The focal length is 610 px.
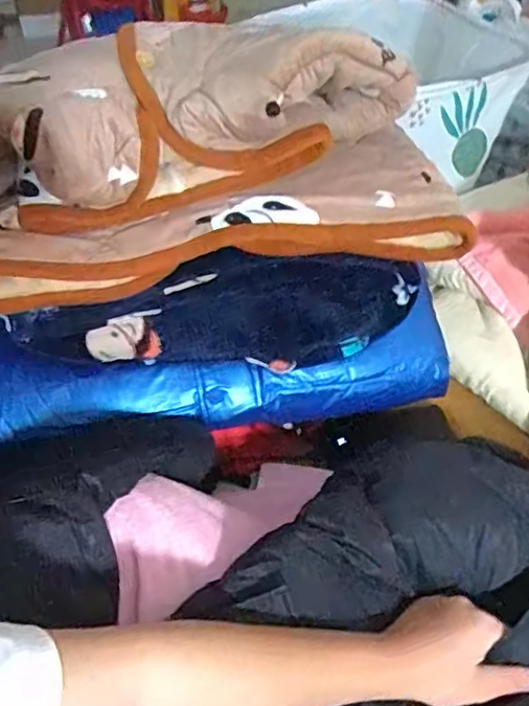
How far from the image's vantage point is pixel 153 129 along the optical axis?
0.446 metres

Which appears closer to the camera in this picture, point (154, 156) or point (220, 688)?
point (220, 688)

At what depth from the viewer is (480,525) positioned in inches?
20.78

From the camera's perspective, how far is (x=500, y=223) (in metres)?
0.889

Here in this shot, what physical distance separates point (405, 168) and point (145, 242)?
253 mm

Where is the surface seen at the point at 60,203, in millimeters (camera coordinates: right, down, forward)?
(-159, -117, 466)

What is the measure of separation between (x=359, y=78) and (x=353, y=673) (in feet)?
1.406

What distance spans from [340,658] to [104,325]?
32.4cm

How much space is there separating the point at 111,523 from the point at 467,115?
823 millimetres

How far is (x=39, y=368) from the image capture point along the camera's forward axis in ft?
1.846

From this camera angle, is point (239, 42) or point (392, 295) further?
point (392, 295)

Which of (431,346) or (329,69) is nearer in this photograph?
(329,69)

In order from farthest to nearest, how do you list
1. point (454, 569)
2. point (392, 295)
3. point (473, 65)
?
point (473, 65), point (392, 295), point (454, 569)

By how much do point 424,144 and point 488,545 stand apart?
2.119 ft

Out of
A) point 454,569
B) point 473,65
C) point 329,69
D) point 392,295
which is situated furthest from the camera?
point 473,65

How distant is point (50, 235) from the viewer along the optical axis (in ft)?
1.574

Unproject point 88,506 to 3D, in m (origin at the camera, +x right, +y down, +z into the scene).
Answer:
(-0.121, 0.104, 0.424)

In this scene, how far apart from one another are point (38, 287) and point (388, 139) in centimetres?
36.7

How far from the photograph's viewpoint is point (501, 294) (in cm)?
83.9

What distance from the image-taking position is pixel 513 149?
1.471m

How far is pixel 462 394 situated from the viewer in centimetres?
80.7

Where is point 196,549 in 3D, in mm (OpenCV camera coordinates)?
(-52, 149, 476)

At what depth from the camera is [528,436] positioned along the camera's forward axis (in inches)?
30.27
